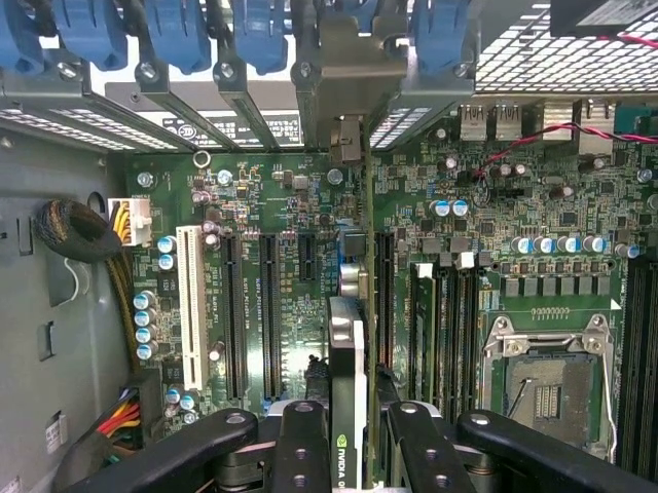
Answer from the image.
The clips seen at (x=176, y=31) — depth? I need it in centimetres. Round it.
About 9 cm.

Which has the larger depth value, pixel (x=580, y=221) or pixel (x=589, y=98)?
Pixel (x=580, y=221).

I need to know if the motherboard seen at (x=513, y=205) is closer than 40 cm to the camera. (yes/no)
Yes.

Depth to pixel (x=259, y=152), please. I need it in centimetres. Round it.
About 21 cm.

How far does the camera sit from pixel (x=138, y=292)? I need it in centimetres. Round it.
About 22 cm.

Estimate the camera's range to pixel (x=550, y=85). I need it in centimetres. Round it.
About 17 cm.

